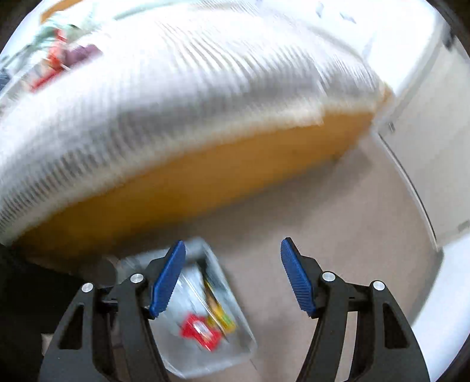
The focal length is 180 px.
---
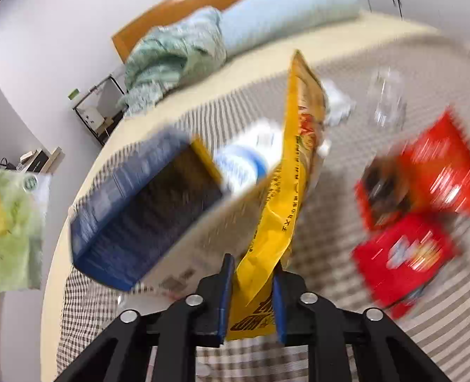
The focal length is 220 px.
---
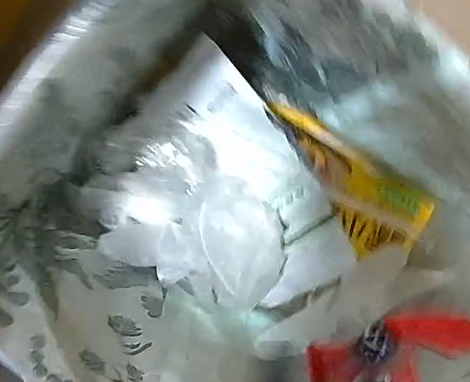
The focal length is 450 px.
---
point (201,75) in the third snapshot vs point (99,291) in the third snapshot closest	point (99,291) in the third snapshot
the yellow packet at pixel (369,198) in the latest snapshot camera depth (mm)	298
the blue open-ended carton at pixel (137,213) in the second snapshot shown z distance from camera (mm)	155
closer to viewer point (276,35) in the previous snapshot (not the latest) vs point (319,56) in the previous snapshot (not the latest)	point (319,56) in the previous snapshot (not the latest)
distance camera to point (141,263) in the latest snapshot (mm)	276
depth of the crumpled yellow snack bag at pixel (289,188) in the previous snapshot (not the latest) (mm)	106
